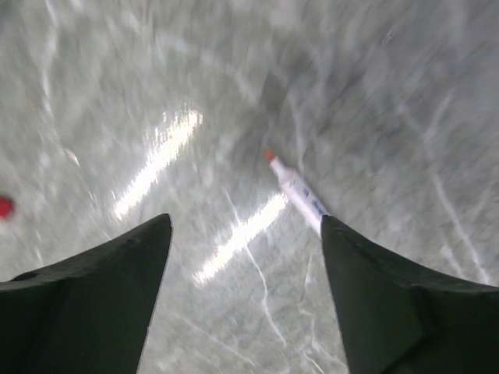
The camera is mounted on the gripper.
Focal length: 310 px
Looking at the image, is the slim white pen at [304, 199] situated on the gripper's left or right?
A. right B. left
A
